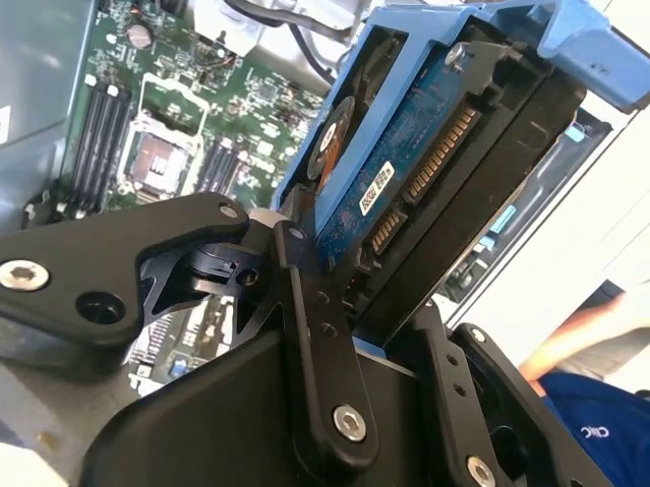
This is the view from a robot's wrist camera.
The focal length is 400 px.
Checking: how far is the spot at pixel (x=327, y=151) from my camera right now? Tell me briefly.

Roughly 16.2 cm.

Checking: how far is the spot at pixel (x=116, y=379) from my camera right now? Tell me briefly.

Roughly 6.6 cm.

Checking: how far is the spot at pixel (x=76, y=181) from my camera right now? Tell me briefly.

Roughly 44.6 cm.

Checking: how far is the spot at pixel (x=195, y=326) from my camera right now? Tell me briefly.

Roughly 47.5 cm.

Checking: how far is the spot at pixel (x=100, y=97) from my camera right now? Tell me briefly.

Roughly 40.1 cm.

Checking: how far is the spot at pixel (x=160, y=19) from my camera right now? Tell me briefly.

Roughly 37.6 cm.

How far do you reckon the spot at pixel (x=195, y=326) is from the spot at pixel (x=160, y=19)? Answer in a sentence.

I'd say 32.6 cm.

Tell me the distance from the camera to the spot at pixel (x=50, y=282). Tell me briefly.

6.5 cm.

